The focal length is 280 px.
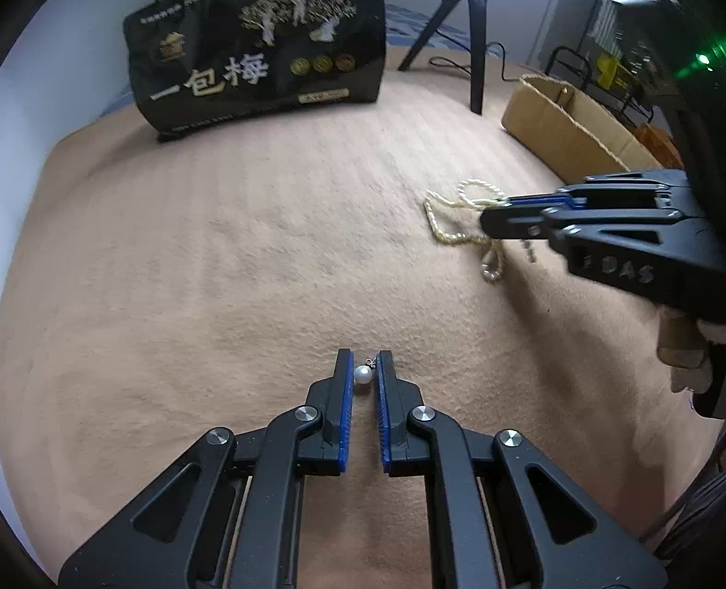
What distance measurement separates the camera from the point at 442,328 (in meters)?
0.137

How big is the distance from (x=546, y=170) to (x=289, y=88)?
248 mm

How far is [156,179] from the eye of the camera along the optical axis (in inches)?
6.83

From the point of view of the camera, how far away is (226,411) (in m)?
0.112

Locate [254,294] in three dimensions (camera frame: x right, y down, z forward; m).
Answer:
(-0.056, 0.000, 0.138)

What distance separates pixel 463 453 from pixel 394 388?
1.43 inches

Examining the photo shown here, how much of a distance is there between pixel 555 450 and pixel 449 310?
101mm

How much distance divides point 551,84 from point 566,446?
358mm

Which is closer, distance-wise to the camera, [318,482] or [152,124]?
[318,482]

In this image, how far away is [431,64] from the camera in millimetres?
308

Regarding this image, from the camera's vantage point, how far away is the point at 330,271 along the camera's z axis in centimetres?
14.6

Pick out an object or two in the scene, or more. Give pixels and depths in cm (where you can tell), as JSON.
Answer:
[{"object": "necklace", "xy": [458, 214]}, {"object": "tan blanket", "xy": [223, 248], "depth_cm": 14.8}, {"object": "small pearl earring", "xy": [363, 373], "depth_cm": 12.1}]

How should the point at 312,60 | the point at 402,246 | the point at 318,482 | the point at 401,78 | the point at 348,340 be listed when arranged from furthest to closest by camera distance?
the point at 401,78 → the point at 312,60 → the point at 402,246 → the point at 348,340 → the point at 318,482

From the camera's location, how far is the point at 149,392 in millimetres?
110

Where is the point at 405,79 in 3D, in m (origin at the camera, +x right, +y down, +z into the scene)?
(0.052, -0.260, 0.269)

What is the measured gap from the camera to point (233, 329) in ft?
0.424

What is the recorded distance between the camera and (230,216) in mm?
159

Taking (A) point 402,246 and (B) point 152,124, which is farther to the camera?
(B) point 152,124
